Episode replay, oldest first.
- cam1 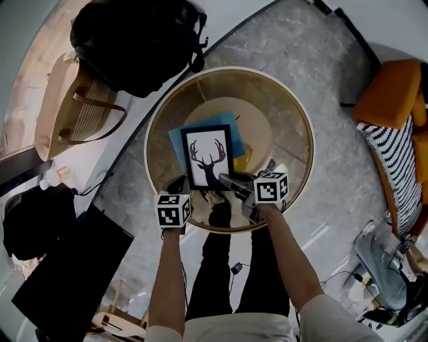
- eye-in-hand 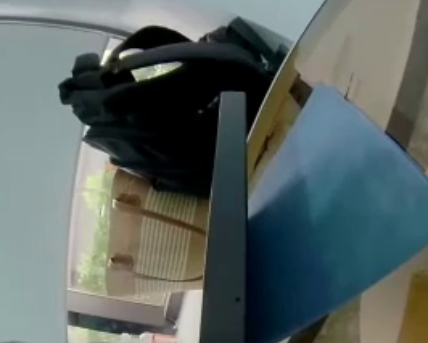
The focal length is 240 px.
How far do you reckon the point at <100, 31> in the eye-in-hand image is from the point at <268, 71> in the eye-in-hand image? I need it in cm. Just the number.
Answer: 50.2
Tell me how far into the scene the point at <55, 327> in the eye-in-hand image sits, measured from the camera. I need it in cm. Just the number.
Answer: 67.3
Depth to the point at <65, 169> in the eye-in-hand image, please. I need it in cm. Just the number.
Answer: 64.2
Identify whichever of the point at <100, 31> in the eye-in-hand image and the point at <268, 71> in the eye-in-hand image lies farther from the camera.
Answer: point at <100, 31> in the eye-in-hand image
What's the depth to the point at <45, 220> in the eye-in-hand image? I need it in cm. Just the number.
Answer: 64.2
